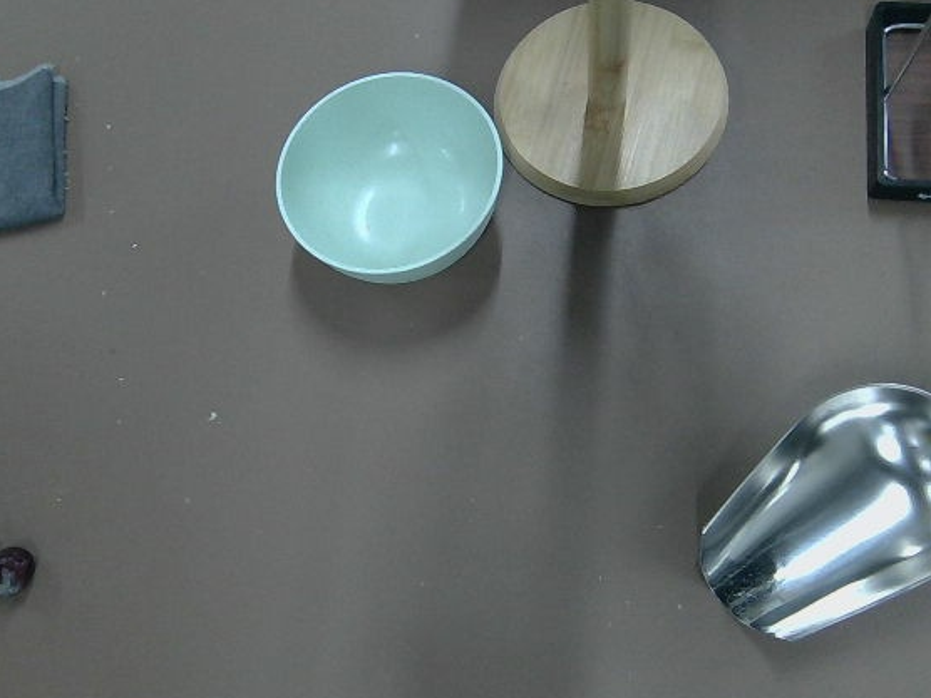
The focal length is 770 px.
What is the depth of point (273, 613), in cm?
44.0
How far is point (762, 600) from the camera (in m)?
0.398
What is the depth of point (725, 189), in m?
0.485
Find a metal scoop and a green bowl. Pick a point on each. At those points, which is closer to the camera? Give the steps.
Metal scoop: at (873, 499), depth ≈ 39.9 cm
Green bowl: at (389, 173), depth ≈ 50.2 cm
Depths: 39.9 < 50.2
Closer to the camera: metal scoop
